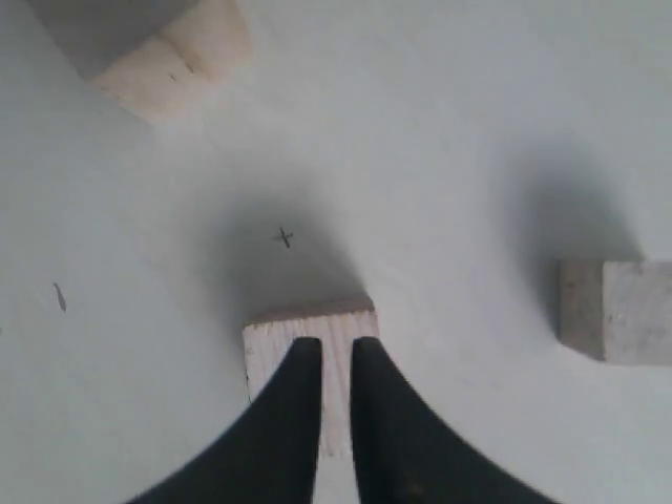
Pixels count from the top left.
what is distance of the point at (390,405) to the camera
Give it in meters. A rough figure will do. Number only. Answer: 0.09
If I'm looking through this camera, how far away is the smallest cube seen at (614,310) (meters)? A rough figure will do. Number only. Answer: 0.19
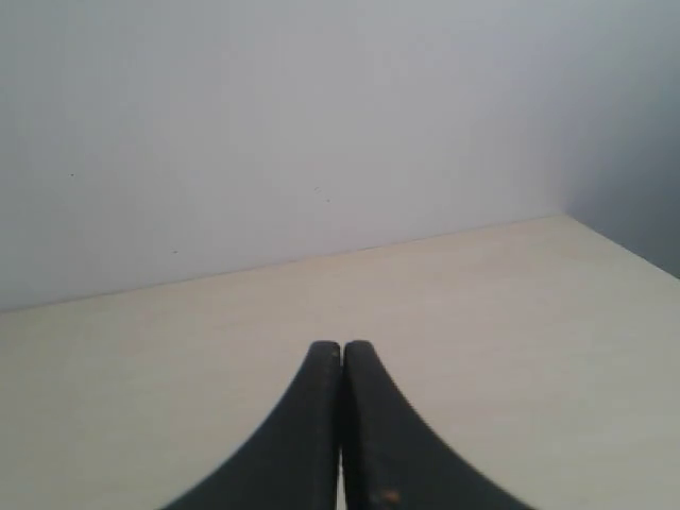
what is distance of the point at (585,65) to the camera
Give it in meters. A rough figure will do. Number only. Answer: 0.66
If I'm looking through this camera, how far away is the wall seen at (616,128) (meters)? A rough figure will do. Number only. Answer: 0.71
